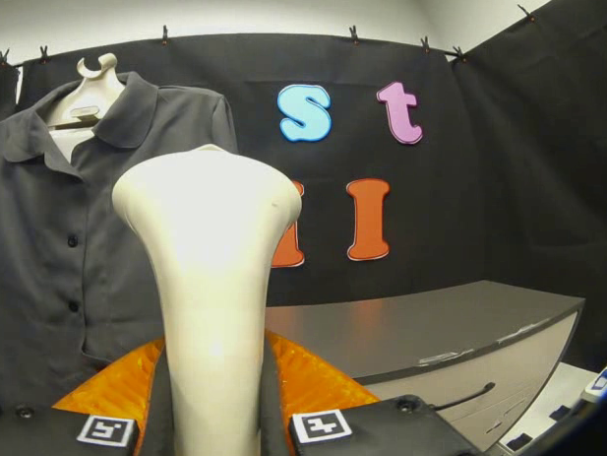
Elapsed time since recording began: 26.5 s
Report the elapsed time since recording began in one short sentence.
The elapsed time is 26.5 s.

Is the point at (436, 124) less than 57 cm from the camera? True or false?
false

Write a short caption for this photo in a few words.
Gripper holding a pale object near a hanging shirt

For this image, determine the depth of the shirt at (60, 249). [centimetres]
32.6 cm

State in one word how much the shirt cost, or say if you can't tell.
Unknown

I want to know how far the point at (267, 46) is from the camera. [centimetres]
110.6 cm

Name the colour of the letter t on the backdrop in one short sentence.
The letter t is pinkish purple.

